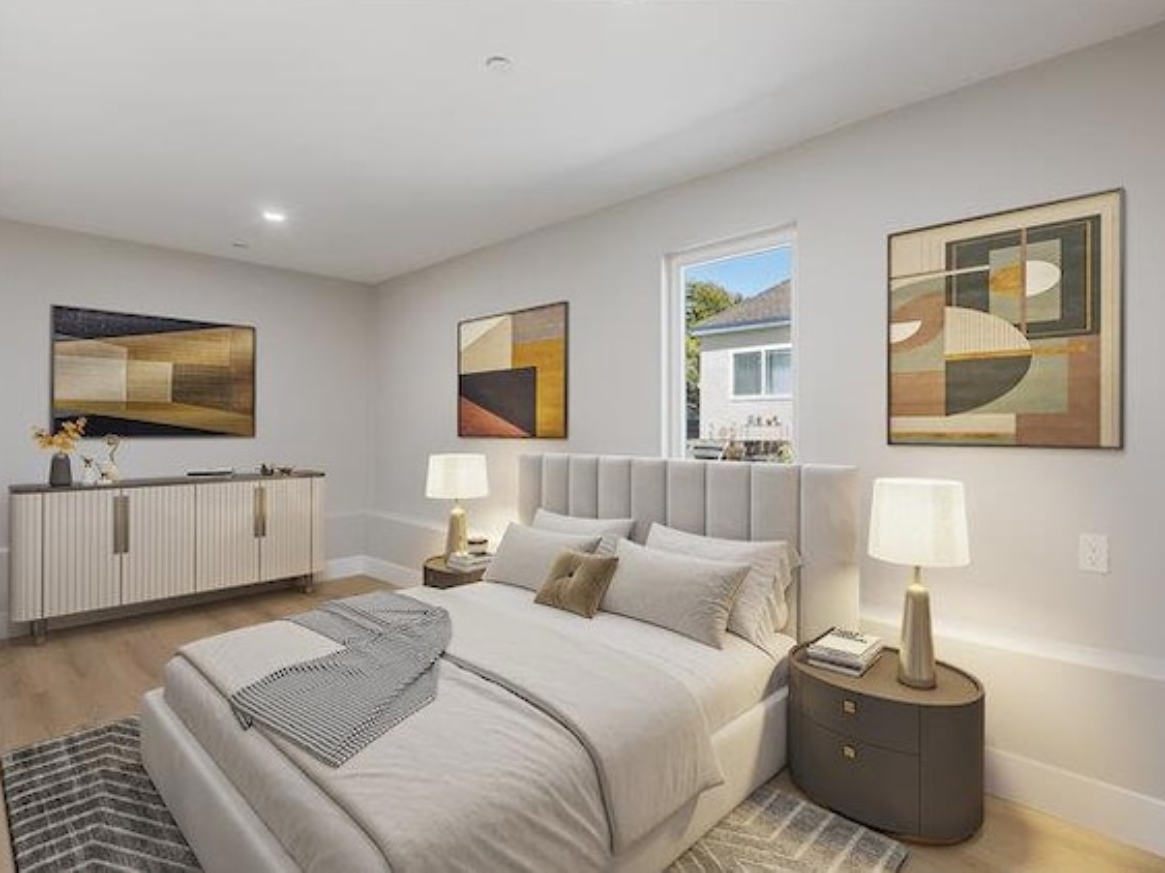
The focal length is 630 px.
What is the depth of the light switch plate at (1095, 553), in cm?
220.7
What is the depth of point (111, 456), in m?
4.37
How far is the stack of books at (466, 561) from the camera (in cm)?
388.3
